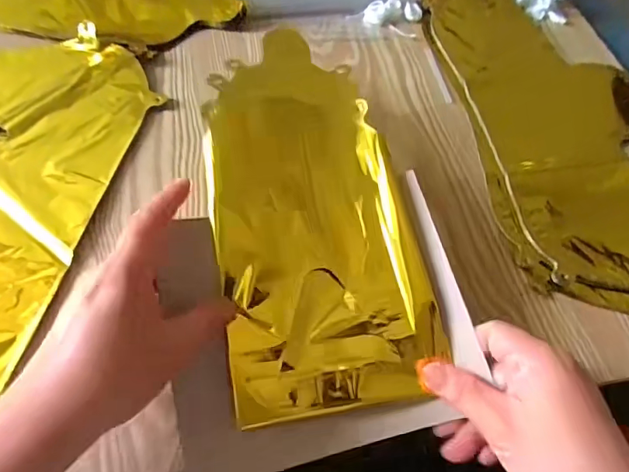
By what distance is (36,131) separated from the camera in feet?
1.29

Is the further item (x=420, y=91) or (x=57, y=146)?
(x=420, y=91)

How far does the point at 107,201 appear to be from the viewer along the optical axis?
14.49 inches

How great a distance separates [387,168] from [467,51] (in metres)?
0.25

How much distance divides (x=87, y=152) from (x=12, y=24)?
21.0 cm

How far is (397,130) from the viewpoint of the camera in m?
0.43

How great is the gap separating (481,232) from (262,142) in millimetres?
192

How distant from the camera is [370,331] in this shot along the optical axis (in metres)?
0.29

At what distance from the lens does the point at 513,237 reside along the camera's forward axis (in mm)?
377

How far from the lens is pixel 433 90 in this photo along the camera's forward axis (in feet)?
1.52

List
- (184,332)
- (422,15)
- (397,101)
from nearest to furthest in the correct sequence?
(184,332)
(397,101)
(422,15)

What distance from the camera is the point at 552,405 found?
0.24 meters

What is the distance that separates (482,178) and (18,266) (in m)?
0.37

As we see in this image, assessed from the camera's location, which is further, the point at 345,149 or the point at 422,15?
the point at 422,15

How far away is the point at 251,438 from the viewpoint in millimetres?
278

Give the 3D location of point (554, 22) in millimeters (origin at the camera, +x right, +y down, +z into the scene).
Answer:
(282, -252, 545)

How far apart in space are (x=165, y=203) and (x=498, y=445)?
0.23 m

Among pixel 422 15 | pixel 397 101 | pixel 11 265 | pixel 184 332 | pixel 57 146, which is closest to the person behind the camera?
pixel 184 332

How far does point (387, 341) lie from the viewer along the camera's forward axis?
292 millimetres

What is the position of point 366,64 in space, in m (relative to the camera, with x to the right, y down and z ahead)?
(0.054, -0.179, 0.480)

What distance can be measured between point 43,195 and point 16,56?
0.18m

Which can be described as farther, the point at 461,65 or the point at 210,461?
the point at 461,65

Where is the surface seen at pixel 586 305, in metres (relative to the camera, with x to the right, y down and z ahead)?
(0.205, 0.052, 0.349)
